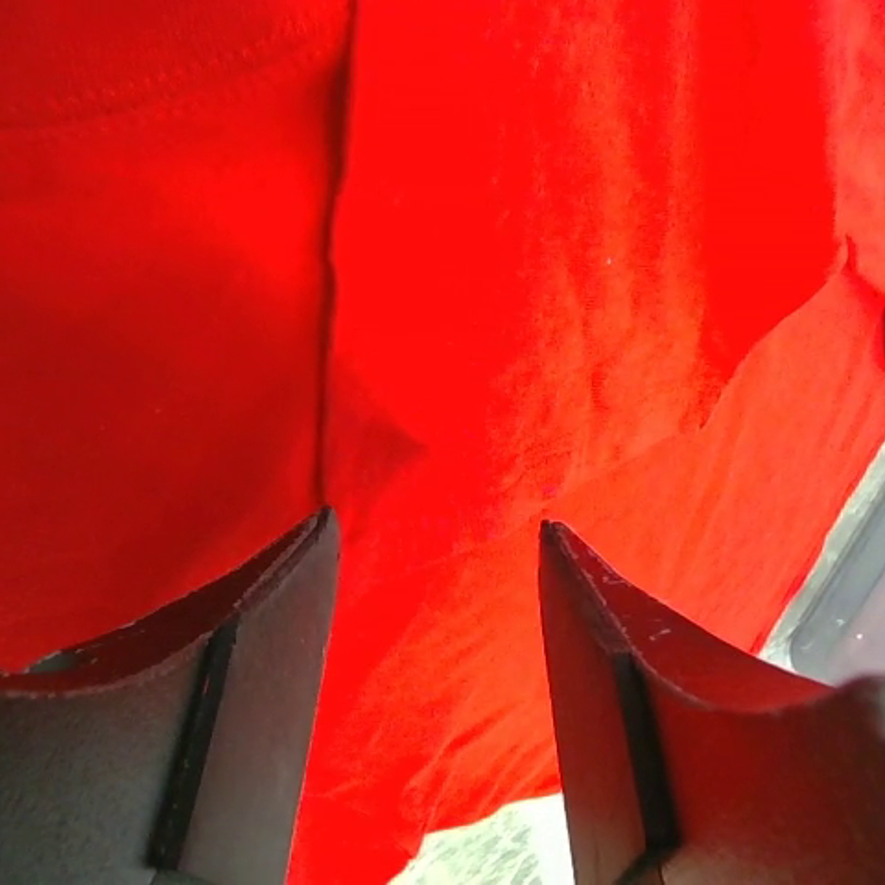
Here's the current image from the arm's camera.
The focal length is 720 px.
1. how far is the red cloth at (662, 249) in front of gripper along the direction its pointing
About 8.8 cm
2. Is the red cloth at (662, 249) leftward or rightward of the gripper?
Right
